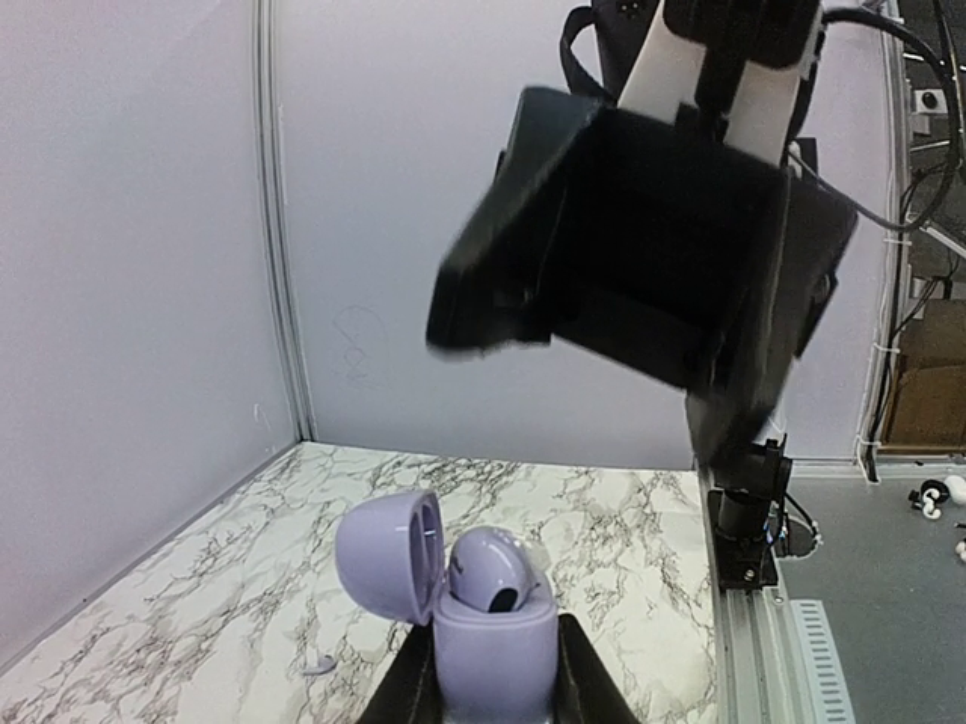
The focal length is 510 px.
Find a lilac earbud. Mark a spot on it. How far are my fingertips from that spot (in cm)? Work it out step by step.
Where the fingertips would meet: pixel (497, 636), depth ~ 9.3 cm
Lilac earbud: pixel (491, 576), depth ~ 7.7 cm
Ahead = object depth - fingertip depth = 7.7 - 9.3 = -1.6 cm
Right of the fingertips ~ -0.1 cm
Down from the fingertips ~ -2.1 cm
Total distance = sqrt(ahead**2 + right**2 + down**2) = sqrt((-1.6)**2 + (-0.1)**2 + (-2.1)**2) = 2.6 cm
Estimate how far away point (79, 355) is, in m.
0.50
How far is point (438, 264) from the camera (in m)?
0.79
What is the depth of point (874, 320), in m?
0.62
